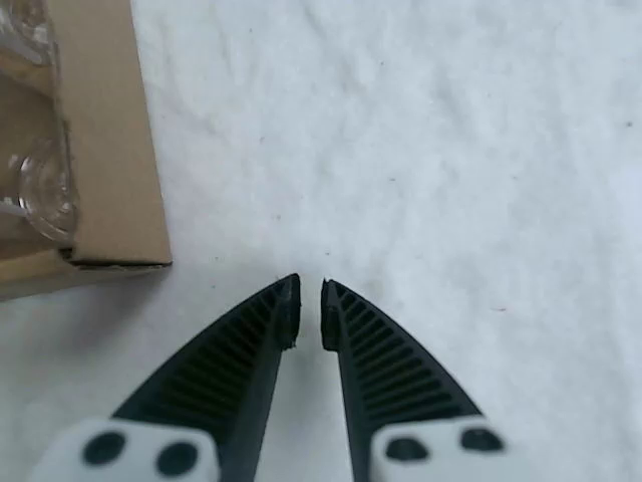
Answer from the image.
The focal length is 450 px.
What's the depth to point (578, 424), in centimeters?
16.4 cm

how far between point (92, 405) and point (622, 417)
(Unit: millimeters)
196 mm

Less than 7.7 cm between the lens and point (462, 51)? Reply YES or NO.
NO

